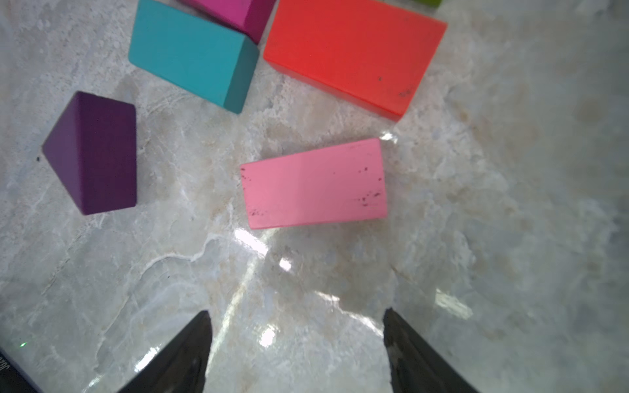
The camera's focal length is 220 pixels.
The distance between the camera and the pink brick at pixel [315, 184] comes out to 3.6 inches.
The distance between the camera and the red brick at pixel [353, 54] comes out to 3.2 inches.
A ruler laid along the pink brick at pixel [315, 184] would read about 2.4 inches.
